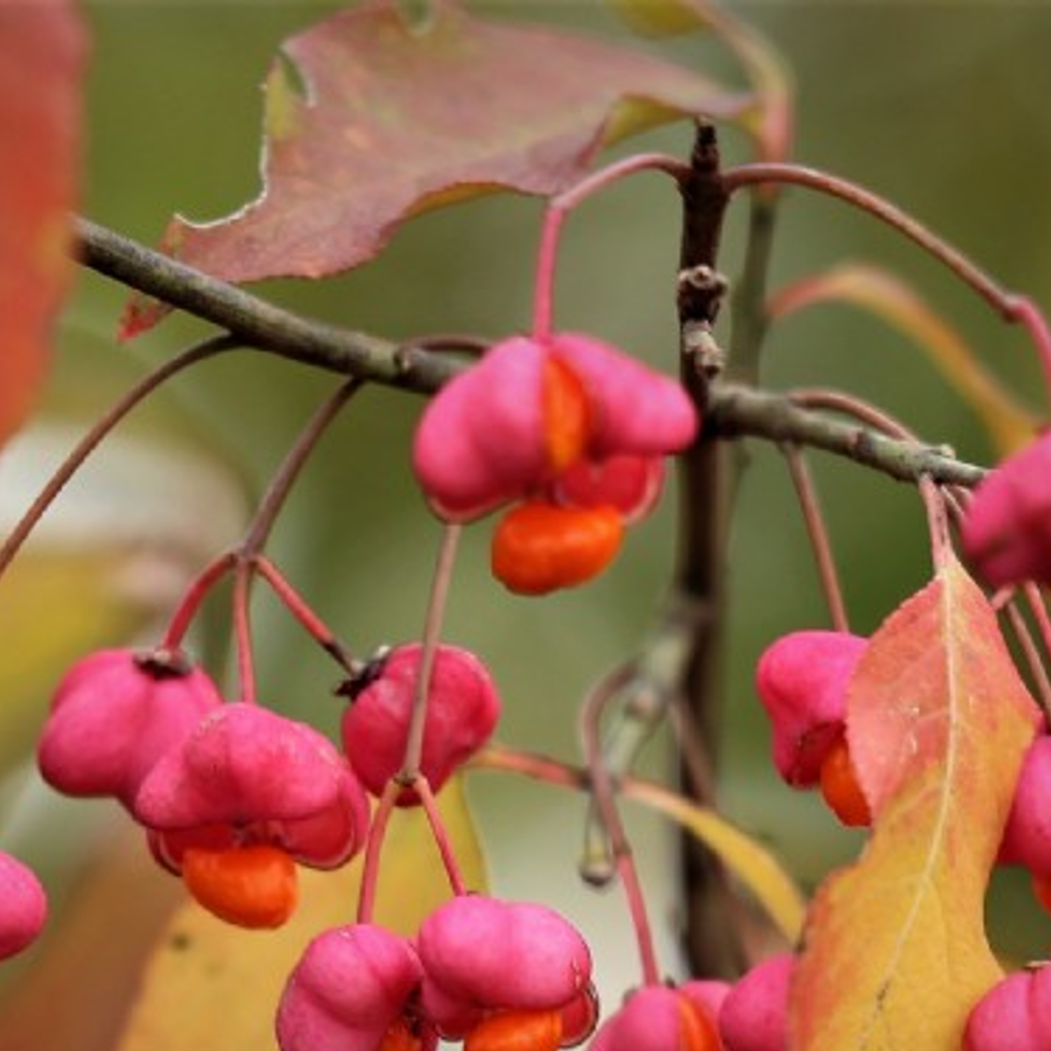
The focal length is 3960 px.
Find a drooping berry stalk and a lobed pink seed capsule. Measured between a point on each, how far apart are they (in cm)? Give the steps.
Drooping berry stalk: at (15, 549), depth ≈ 20.2 cm
Lobed pink seed capsule: at (543, 422), depth ≈ 19.4 cm
Offset across the image ≈ 2.7 cm
Depth offset = 20.2 - 19.4 = 0.8 cm
Straight-line distance = √(offset across the image² + depth offset²) = √(2.7² + 0.8²) = 2.8 cm
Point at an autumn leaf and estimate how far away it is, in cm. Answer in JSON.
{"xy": [886, 973], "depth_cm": 19.2}
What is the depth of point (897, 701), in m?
0.193
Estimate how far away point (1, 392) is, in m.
0.176
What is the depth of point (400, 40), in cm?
22.2
